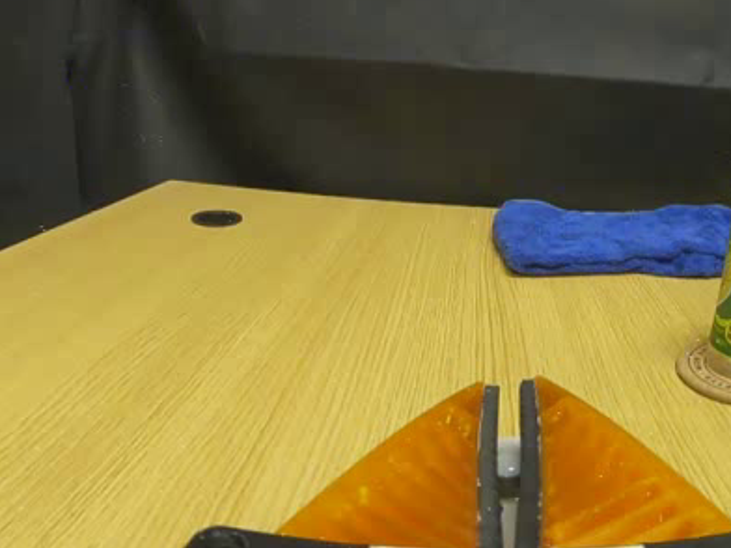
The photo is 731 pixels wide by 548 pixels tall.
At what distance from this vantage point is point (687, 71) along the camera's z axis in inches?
22.08

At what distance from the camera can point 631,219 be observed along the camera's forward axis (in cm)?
55.0

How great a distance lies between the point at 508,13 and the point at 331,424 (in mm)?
552

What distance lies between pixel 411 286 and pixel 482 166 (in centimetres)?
28.1

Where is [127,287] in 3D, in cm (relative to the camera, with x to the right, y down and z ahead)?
(-18.4, 2.0, 43.7)

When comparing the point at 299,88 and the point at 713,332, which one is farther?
the point at 299,88

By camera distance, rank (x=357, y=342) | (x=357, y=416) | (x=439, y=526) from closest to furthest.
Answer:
(x=439, y=526) → (x=357, y=416) → (x=357, y=342)

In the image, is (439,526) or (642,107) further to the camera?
(642,107)

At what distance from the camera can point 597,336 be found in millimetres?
375

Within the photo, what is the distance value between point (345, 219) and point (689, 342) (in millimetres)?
395

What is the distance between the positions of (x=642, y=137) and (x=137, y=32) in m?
0.721

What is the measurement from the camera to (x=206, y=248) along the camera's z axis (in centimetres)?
53.5

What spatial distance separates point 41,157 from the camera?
80.1cm

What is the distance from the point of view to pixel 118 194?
872 mm

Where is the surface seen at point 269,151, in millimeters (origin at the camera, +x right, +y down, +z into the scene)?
(-129, -175, 760)

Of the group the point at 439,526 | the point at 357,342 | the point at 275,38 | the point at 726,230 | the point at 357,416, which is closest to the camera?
the point at 439,526

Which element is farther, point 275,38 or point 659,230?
point 275,38

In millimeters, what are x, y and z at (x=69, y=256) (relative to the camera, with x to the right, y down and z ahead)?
(-264, -3, 487)

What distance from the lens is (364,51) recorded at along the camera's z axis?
67.0cm

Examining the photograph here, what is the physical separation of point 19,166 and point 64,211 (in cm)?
11.3

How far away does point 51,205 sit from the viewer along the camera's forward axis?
836mm

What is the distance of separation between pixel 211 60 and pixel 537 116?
44.0 centimetres

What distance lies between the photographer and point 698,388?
0.962 ft
